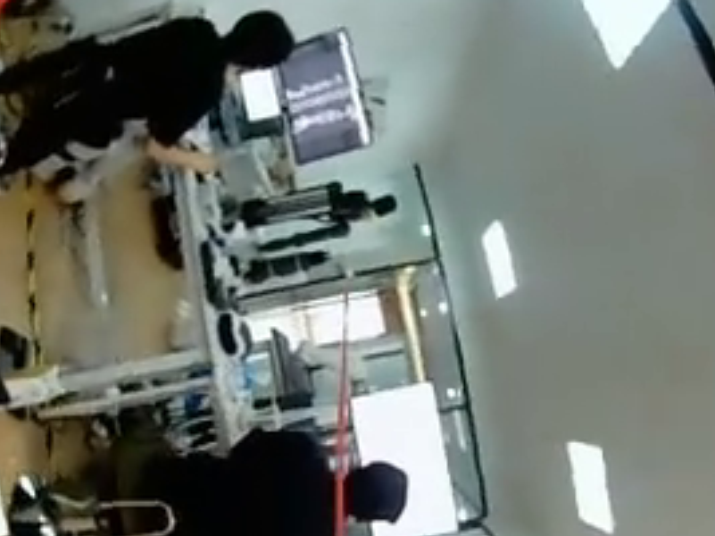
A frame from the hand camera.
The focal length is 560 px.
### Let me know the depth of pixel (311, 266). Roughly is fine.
Approx. 5.2 meters.

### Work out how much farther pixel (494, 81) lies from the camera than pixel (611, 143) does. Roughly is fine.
Approx. 1.5 meters.

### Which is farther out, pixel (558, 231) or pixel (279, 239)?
Pixel (279, 239).

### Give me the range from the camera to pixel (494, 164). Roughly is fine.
Approx. 4.5 meters.

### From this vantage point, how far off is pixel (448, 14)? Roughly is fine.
Approx. 3.6 meters.

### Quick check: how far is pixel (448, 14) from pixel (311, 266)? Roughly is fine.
Approx. 2.6 meters.

